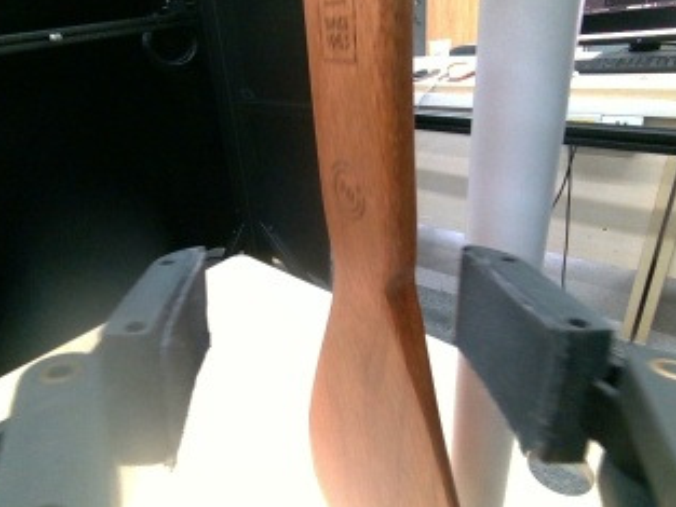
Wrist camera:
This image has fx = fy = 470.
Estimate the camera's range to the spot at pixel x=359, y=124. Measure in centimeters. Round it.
About 9 cm.
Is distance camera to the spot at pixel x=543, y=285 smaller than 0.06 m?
Nope.
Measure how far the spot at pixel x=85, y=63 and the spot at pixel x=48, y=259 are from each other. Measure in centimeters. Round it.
About 58 cm.
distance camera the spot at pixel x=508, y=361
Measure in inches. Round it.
About 3 in.
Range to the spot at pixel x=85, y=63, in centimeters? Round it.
About 126 cm.
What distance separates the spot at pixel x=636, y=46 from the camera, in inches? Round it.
About 64 in.
